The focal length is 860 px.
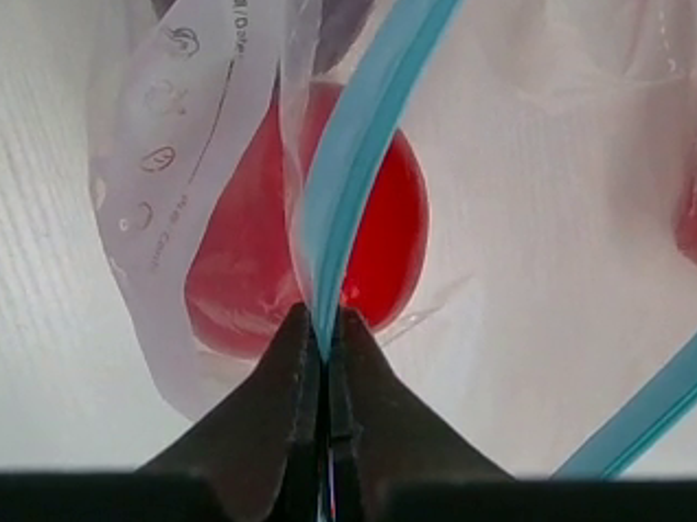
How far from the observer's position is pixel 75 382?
12.35 inches

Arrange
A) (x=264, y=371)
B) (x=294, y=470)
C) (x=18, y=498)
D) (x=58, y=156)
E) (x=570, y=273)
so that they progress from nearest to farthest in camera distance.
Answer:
(x=18, y=498)
(x=294, y=470)
(x=264, y=371)
(x=58, y=156)
(x=570, y=273)

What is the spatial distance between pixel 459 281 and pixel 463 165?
0.045 meters

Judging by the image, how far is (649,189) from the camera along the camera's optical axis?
329 mm

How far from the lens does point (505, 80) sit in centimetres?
30.5

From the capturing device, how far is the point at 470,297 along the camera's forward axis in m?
0.330

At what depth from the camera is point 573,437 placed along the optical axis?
1.178 feet

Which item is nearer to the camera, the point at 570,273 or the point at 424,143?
the point at 424,143

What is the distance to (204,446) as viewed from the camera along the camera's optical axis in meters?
0.087

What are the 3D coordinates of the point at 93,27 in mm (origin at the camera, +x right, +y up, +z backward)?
(-84, 76, -275)

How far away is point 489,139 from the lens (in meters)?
0.311

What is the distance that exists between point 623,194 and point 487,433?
110 mm

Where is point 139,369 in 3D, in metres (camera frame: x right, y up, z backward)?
(-0.077, -0.040, -0.316)

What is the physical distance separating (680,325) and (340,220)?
26.7 cm

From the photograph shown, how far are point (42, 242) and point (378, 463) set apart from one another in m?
0.240

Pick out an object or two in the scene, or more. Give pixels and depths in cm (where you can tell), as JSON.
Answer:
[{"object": "zip-top bag", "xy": [581, 80], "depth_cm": 31.0}, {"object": "glossy red fruit", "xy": [255, 259]}]

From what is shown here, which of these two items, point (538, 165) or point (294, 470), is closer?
point (294, 470)

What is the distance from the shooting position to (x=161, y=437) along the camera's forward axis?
327 mm
